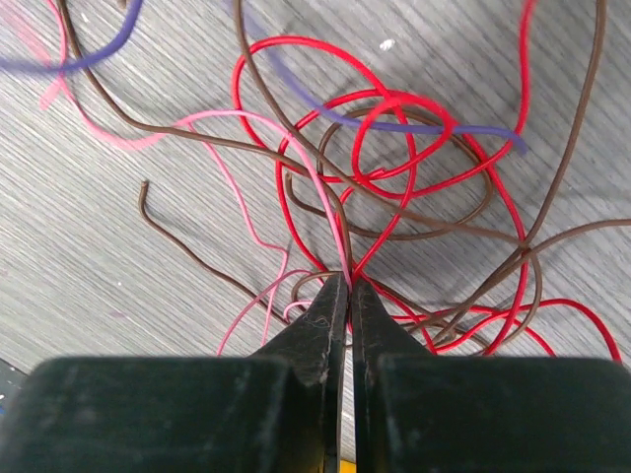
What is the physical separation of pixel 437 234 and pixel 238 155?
0.070 metres

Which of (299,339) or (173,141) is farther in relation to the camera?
(173,141)

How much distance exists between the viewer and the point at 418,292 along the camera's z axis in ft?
0.498

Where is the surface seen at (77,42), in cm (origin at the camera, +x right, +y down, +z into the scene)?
(-7.4, -6.0, 14.0)

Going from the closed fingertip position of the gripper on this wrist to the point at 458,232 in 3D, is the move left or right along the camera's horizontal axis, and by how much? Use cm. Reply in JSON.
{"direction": "right", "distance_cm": 3.4}

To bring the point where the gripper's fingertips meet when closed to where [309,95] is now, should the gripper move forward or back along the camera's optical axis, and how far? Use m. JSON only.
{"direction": "back", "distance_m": 0.024}

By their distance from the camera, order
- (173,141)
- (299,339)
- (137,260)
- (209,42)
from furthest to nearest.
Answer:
(137,260) > (173,141) > (209,42) > (299,339)

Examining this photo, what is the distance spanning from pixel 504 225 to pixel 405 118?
0.151ft

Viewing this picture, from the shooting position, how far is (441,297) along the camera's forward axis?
15.0 centimetres

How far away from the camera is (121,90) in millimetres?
144

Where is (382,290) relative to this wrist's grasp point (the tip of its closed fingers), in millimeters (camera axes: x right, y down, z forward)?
(12, 2, 4)

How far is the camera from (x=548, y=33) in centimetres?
9.8

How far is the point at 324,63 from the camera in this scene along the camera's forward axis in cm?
11.9

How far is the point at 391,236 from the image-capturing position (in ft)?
0.462

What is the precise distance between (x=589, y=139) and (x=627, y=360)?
88 mm

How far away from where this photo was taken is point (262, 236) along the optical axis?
16.1 centimetres

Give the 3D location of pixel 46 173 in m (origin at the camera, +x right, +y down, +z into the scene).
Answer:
(-0.104, -0.024, 0.176)

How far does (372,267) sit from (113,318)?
139 millimetres

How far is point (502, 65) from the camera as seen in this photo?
0.344ft

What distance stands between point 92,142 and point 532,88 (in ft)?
0.482

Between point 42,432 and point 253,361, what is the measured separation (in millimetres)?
15

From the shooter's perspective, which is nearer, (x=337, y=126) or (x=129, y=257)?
(x=337, y=126)

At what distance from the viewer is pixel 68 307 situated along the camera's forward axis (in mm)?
225

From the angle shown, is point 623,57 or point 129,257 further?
point 129,257

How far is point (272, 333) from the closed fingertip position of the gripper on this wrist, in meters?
0.057

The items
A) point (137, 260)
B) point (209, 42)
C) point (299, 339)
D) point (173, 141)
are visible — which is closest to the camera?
point (299, 339)

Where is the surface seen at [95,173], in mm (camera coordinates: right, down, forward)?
(-82, -24, 169)
